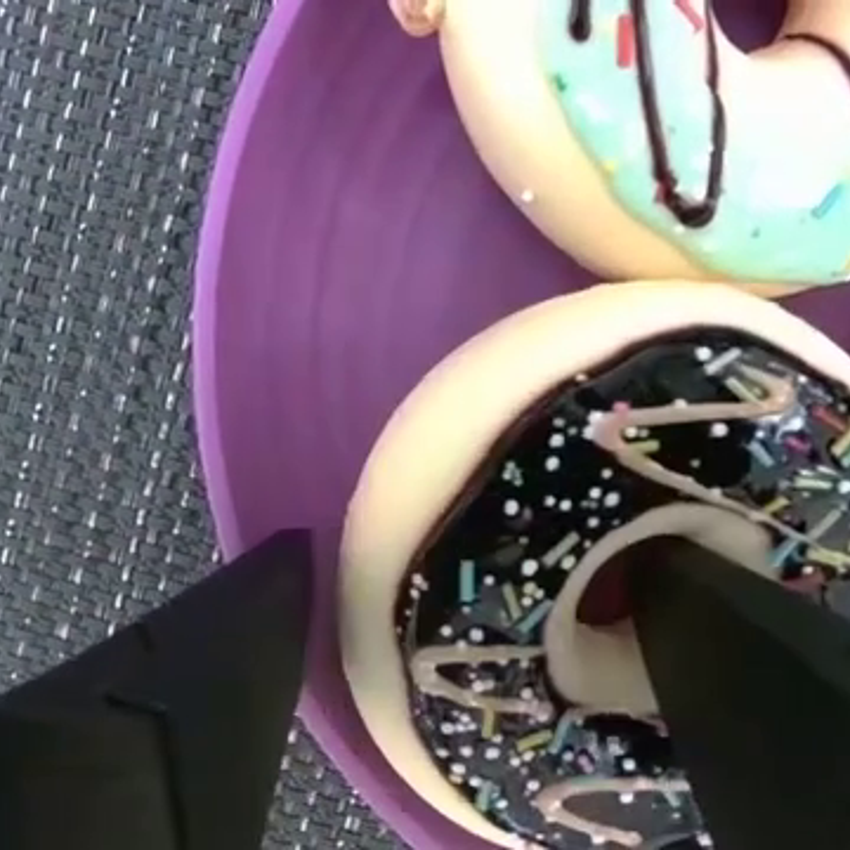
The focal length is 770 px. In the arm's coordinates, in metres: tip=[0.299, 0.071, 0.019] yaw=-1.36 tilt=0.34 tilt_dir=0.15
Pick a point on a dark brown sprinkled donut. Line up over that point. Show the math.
Dark brown sprinkled donut: at (461, 508)
Where the gripper would land: (477, 566)
Error right in the image ≈ -0.005 m
Error up in the image ≈ 0.011 m
Image right, in the arm's axes = (cos(yaw), sin(yaw)) = (cos(-1.36), sin(-1.36)) = (0.209, -0.978)
Image up, in the arm's axes = (-sin(yaw), cos(yaw)) = (0.978, 0.209)
Move = error right × image right + error up × image up = -0.005 × (0.209, -0.978) + 0.011 × (0.978, 0.209) = (0.010, 0.007) m
Target = tip + move = (0.299, 0.071) + (0.010, 0.007) = (0.309, 0.078) m
Distance to move = √(0.010² + 0.007²) = 0.012 m
Lined up before the move (within 0.02 m)? 0.012 < 0.02, so yes
